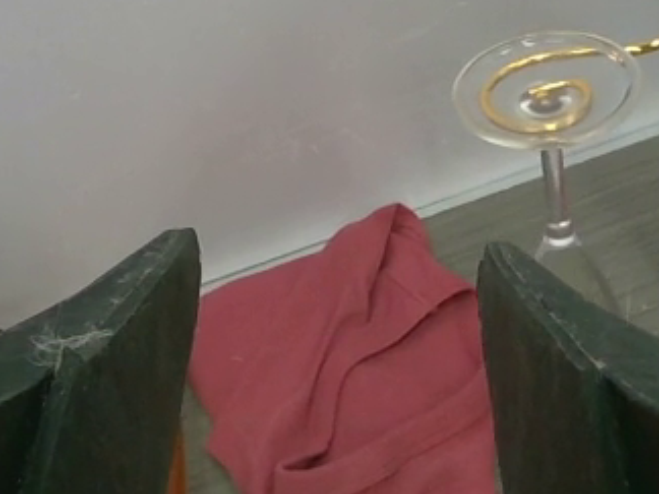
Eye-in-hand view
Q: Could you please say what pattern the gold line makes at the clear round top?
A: A spiral
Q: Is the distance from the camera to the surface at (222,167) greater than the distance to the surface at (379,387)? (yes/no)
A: yes
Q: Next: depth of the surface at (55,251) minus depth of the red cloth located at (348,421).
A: My estimate is 11.7 centimeters.
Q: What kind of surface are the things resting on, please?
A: A greyish, wood-look surface
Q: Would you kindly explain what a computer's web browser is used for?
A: A web browser is used to find and view pages on the internet.
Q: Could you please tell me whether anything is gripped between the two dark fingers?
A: No, the fingers are open and nothing appears to be gripped between them.
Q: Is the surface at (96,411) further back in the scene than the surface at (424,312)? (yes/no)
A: no
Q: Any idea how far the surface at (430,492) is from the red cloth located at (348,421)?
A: Approximately 6.9 centimeters.
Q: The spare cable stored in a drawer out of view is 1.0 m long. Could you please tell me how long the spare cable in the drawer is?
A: The spare cable is 1.0 m long.
